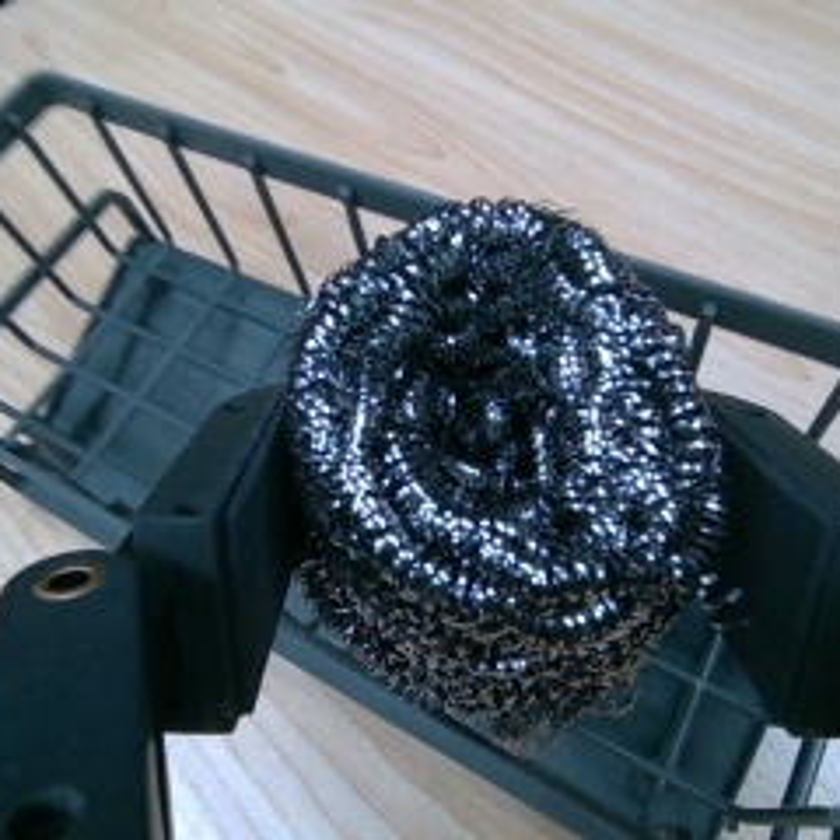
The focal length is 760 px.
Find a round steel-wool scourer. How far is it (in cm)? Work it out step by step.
Pixel: (502, 428)
Opposite edges: (481, 200), (532, 747)
Span in pixels = sqrt((532 - 481)^2 + (747 - 200)^2) = 549 px
Physical span ≈ 6.5 cm
Depth = focal length * physical span / span in pixels = 760 * 6.5 / 549 = 9.0 cm
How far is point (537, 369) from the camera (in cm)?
8.8
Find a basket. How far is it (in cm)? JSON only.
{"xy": [103, 197], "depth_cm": 23.6}
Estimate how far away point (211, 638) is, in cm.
7.2
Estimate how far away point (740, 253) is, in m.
0.267
